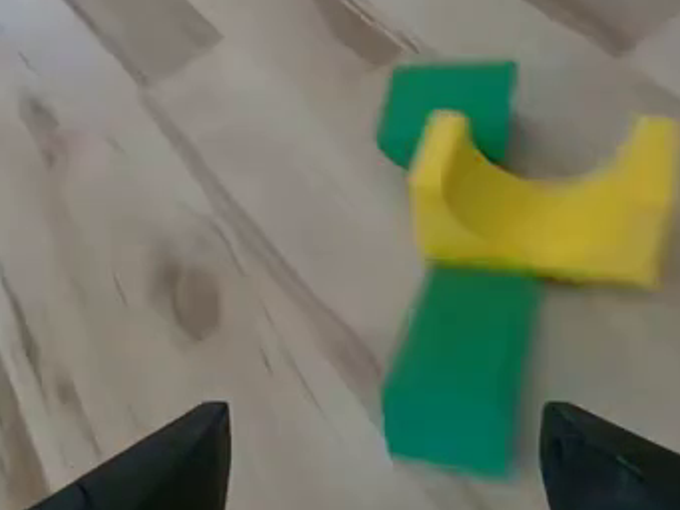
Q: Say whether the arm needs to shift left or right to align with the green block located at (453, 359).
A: Right.
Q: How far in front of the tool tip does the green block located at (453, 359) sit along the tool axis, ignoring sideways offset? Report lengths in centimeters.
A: 4.6 centimeters.
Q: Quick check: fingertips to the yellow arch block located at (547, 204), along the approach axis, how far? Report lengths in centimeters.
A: 7.8 centimeters.
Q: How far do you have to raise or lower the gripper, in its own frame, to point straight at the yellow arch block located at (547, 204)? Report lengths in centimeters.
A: 2.6 centimeters up.
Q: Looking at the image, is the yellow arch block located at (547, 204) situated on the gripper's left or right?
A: Right.
